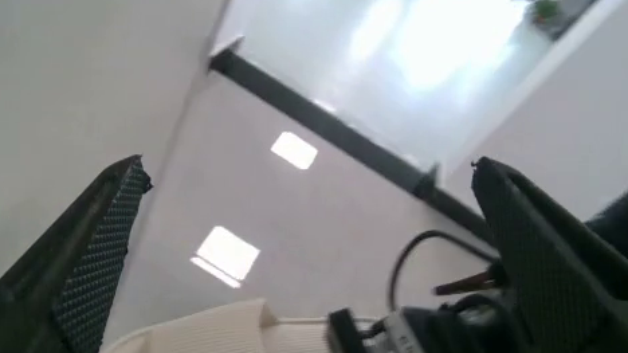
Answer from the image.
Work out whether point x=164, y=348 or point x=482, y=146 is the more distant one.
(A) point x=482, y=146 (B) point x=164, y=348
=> (A)
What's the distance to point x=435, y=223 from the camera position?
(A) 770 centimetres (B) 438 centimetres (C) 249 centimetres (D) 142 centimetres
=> (D)
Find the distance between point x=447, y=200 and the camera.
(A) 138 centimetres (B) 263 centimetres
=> (A)
